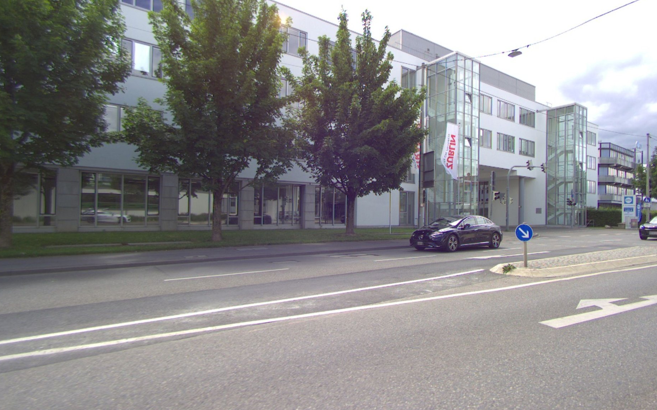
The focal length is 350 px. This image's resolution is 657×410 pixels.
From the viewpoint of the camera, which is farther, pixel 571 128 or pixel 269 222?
pixel 571 128

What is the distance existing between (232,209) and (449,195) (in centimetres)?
1848

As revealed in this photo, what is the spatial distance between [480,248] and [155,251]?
12.8 meters

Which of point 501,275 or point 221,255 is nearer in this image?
point 501,275

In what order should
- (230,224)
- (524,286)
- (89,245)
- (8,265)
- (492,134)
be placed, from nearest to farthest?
(524,286) < (8,265) < (89,245) < (230,224) < (492,134)

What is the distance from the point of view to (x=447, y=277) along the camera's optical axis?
7.91 m

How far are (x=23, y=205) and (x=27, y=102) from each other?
14880mm

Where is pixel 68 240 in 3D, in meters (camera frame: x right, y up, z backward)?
(-10.44, -1.38, -14.32)

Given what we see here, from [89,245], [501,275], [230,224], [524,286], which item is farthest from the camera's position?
[230,224]

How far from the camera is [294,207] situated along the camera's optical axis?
27173 mm

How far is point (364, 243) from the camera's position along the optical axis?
54.6ft

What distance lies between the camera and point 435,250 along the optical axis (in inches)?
570

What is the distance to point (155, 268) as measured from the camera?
32.9 ft

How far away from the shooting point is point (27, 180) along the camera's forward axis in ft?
72.7

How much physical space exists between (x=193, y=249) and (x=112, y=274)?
4.42m

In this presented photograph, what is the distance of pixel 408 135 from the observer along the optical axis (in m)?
17.8

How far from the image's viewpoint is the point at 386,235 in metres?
20.0

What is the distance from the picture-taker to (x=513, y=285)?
6998mm

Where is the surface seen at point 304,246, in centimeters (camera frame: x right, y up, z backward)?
(-104, -171, -1519)

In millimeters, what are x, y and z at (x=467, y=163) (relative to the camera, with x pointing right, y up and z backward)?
(12098, 3496, -30238)

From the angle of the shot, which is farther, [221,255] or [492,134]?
[492,134]

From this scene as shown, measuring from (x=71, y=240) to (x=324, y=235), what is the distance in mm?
11351

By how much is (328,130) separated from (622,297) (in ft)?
49.8
